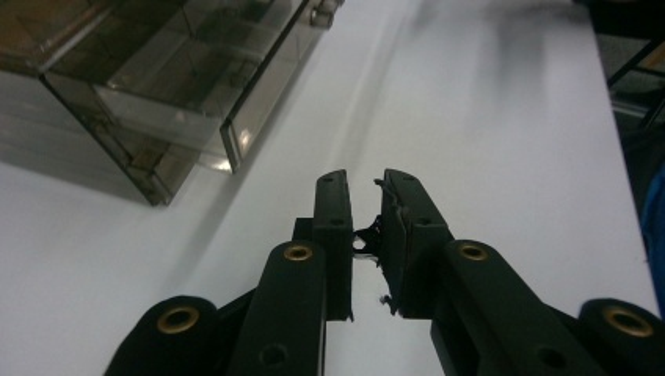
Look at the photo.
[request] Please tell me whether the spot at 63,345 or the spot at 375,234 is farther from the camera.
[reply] Probably the spot at 63,345.
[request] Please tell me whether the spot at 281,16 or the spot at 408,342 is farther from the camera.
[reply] Probably the spot at 281,16.
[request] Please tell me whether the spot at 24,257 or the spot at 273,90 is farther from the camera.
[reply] Probably the spot at 24,257.
